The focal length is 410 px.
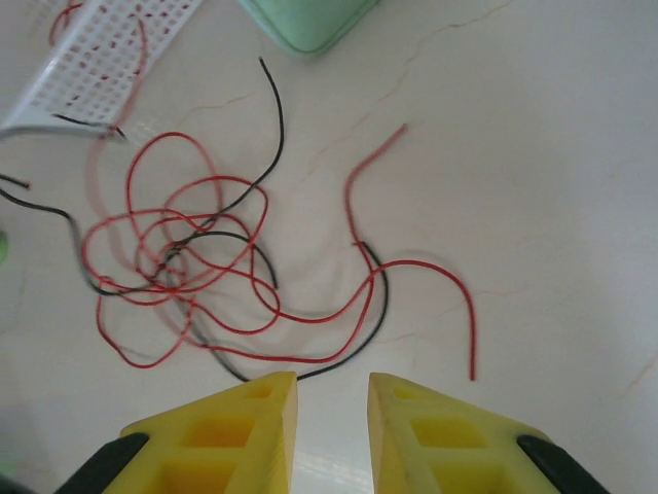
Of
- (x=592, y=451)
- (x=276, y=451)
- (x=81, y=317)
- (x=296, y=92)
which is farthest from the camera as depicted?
(x=81, y=317)

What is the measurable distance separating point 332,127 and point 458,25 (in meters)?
0.125

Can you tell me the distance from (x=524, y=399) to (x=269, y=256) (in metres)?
0.216

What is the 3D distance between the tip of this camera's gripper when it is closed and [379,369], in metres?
0.213

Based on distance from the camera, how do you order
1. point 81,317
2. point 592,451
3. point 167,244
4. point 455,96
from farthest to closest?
1. point 81,317
2. point 167,244
3. point 455,96
4. point 592,451

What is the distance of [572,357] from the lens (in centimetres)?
25.2

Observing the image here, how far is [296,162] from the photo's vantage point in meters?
0.351

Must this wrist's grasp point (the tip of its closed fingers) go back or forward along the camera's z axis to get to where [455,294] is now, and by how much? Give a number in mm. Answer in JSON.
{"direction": "forward", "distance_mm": 190}

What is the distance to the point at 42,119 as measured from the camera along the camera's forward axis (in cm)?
37.4

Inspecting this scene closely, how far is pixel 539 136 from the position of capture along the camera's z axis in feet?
0.917

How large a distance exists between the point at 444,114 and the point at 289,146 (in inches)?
5.23

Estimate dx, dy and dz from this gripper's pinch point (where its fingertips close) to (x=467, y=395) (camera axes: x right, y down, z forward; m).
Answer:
(0.093, 0.067, 0.177)

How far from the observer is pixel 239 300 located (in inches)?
13.82

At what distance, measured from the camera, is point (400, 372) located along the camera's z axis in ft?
0.953

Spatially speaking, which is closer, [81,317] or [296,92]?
[296,92]

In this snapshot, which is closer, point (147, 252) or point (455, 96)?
point (455, 96)

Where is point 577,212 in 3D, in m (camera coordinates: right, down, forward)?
(0.164, -0.023, 0.263)

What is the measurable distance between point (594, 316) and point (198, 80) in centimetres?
40.0

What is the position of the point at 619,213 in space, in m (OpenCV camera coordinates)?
(0.186, -0.021, 0.254)

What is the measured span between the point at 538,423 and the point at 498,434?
9.12 inches

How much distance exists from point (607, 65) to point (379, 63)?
6.37 inches

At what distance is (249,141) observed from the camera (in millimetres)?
374

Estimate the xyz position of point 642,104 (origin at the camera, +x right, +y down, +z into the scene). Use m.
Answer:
(0.204, -0.092, 0.259)

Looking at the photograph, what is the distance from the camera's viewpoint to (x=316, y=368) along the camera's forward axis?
12.39 inches

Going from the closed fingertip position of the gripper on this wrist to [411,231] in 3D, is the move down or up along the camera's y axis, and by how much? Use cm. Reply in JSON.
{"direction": "up", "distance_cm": 4.6}

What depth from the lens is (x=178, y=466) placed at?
0.059 metres
